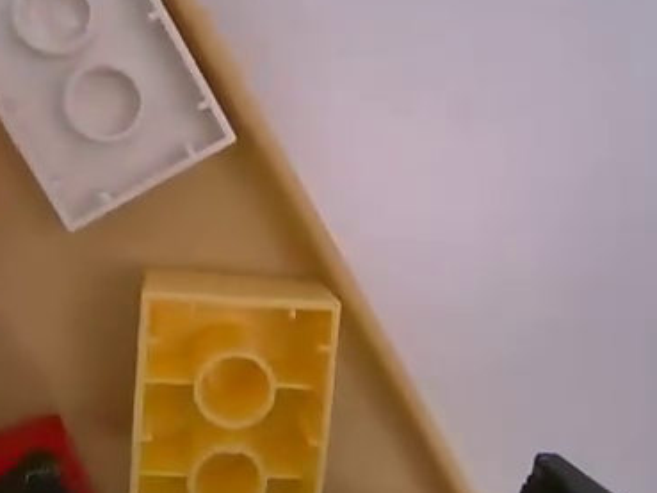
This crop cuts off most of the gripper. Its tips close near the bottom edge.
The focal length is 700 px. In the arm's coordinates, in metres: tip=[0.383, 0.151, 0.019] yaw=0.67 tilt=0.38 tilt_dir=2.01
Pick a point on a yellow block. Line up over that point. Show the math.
Yellow block: pixel (230, 422)
Going straight down, the gripper lands at: (282, 438)
Error right in the image ≈ -0.008 m
Error up in the image ≈ 0.004 m
Image right, in the arm's axes = (cos(yaw), sin(yaw)) = (cos(0.67), sin(0.67)) = (0.784, 0.621)
Image up, in the arm's axes = (-sin(yaw), cos(yaw)) = (-0.621, 0.784)
Move = error right × image right + error up × image up = -0.008 × (0.784, 0.621) + 0.004 × (-0.621, 0.784) = (-0.009, -0.002) m
New position = tip + move = (0.383, 0.151) + (-0.009, -0.002) = (0.374, 0.149) m
Distance to move = √((-0.009)² + (-0.002)²) = 0.009 m
Already lined up (within 0.02 m)? 0.009 < 0.02, so yes
